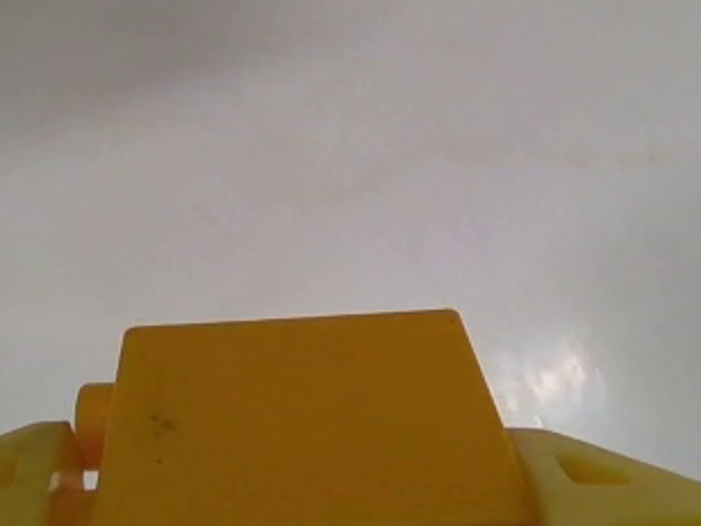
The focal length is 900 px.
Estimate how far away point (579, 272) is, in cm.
19.8
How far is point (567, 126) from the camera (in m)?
0.193
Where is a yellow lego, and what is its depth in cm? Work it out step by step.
Location: (315, 436)
Endpoints: (96, 504), (538, 504)
Apparent span = 538 − 96 = 442 px
Real span ≈ 3.7 cm
Distance = focal length × real span ÷ apparent span = 900 × 3.7 ÷ 442 = 7.5 cm
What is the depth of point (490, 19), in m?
0.188
